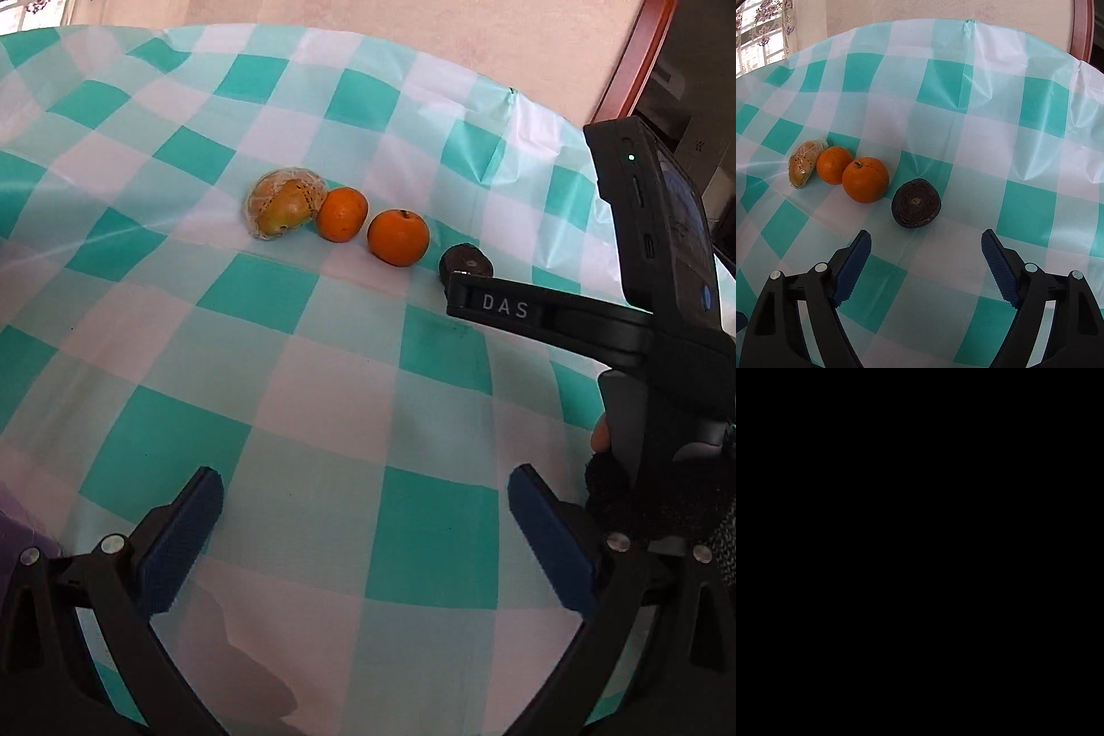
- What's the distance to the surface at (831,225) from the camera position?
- 14.9 cm
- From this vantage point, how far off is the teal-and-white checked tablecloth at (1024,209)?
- 14.4 cm
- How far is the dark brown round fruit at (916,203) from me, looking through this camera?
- 14.1 cm
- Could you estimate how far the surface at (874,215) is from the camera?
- 15.7 cm
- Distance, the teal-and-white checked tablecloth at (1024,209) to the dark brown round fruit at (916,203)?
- 10.3 cm
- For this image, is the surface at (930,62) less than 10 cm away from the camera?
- no
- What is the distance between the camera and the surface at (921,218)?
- 13.4 cm
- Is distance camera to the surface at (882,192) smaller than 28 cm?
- yes
